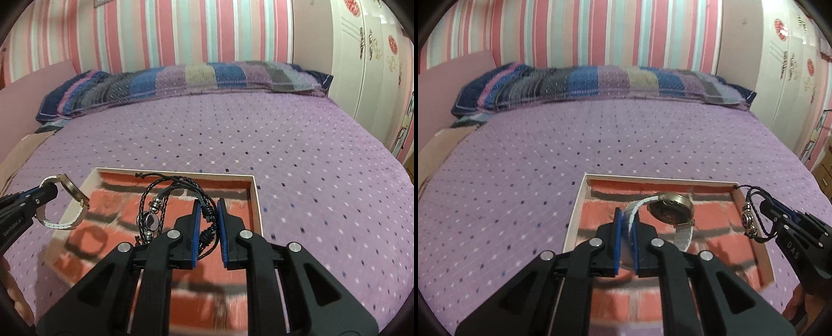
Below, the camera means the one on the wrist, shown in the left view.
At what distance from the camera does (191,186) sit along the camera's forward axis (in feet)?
0.420

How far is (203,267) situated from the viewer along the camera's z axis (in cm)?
18.0

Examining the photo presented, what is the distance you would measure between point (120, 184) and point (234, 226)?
0.289 meters

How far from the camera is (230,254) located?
0.207 ft

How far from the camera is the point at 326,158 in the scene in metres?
0.333

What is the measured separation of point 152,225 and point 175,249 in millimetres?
51

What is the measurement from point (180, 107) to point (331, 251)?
2.216ft

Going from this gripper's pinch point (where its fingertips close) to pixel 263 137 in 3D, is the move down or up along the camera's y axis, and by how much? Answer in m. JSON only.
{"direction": "up", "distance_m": 0.110}

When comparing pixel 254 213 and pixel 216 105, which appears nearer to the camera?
pixel 254 213

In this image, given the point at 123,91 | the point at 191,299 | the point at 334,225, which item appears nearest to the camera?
the point at 191,299

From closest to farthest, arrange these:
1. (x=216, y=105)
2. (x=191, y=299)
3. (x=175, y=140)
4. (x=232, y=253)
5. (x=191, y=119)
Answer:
(x=232, y=253) → (x=191, y=299) → (x=175, y=140) → (x=191, y=119) → (x=216, y=105)

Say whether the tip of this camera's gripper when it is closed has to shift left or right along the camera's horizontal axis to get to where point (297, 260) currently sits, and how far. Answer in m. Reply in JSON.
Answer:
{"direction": "right", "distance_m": 0.037}

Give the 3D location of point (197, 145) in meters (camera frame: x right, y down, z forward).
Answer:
(-0.022, -0.046, 0.394)

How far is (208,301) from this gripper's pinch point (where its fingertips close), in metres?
0.131

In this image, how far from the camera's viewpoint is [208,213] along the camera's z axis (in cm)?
11.2

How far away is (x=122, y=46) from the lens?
1.037 m

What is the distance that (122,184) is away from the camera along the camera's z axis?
0.979 ft

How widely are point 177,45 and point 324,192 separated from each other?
1475mm

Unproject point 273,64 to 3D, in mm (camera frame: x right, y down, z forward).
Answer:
(512, -772, 980)

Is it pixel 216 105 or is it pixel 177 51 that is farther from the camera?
pixel 177 51

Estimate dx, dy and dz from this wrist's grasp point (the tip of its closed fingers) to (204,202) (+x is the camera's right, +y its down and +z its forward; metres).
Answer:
(-0.003, -0.008, -0.011)

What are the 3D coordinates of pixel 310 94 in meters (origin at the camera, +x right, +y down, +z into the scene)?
(0.669, -0.451, 0.801)

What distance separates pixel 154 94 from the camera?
76.5 cm

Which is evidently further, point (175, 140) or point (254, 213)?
point (175, 140)

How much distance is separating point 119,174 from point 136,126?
0.938 feet

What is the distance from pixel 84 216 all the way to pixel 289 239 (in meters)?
0.270

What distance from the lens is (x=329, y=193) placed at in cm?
25.1
